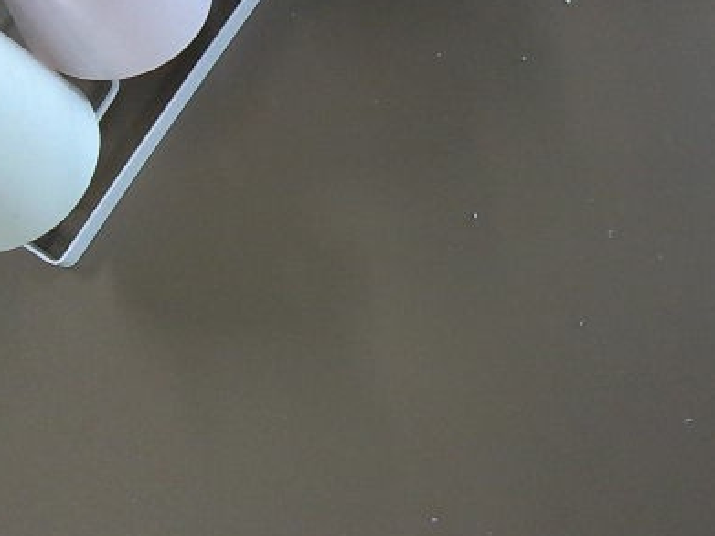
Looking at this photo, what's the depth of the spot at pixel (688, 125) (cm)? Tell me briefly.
Estimated at 38 centimeters.
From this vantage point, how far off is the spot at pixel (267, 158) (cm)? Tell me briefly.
The spot at pixel (267, 158) sits about 40 centimeters away.
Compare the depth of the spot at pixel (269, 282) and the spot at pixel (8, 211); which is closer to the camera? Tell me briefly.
Closer: the spot at pixel (8, 211)
